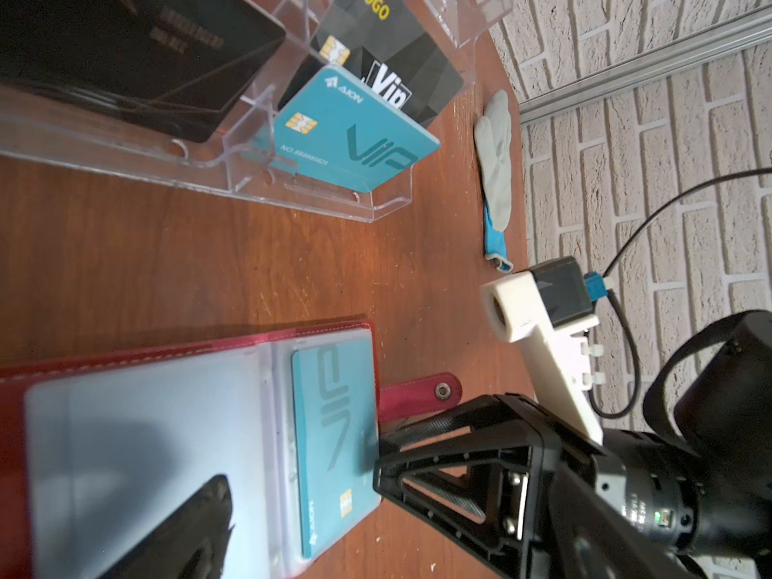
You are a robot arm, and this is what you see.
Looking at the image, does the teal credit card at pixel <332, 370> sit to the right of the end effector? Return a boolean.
false

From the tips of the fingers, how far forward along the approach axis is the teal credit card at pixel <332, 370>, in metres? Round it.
approx. 0.07 m

